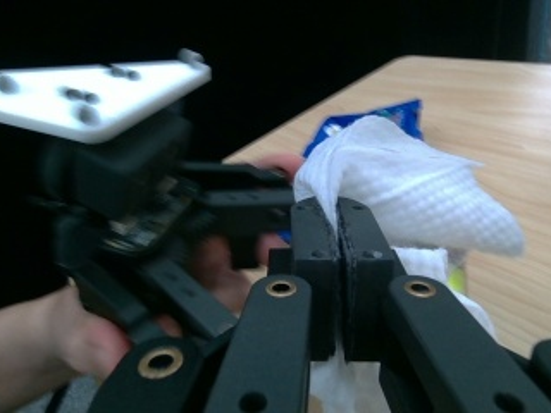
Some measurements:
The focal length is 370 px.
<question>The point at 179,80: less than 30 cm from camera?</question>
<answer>yes</answer>
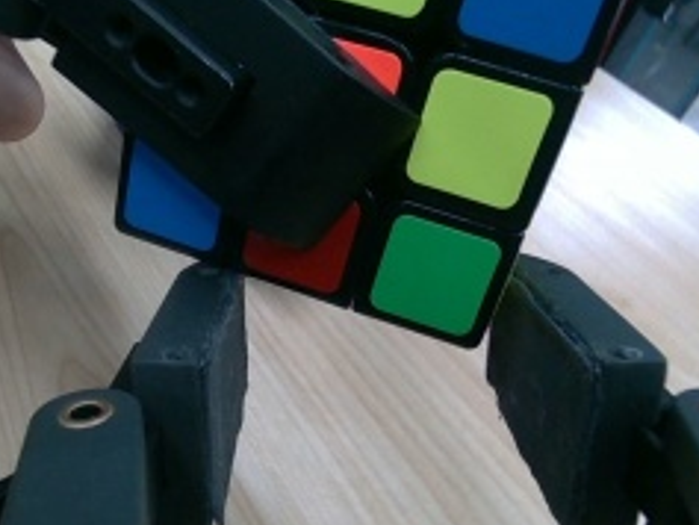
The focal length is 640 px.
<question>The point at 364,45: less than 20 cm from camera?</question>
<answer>yes</answer>
